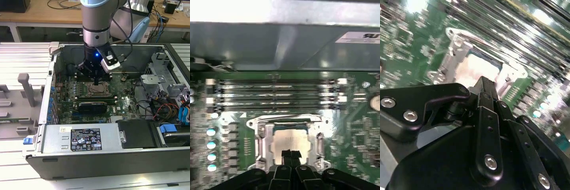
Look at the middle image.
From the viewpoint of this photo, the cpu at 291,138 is nineteen centimetres away.
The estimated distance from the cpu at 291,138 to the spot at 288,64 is nine centimetres.
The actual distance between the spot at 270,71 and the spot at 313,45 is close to ten centimetres.
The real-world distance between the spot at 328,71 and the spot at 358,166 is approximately thirteen centimetres.
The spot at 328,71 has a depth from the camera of twenty centimetres.
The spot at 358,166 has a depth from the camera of twenty-one centimetres.
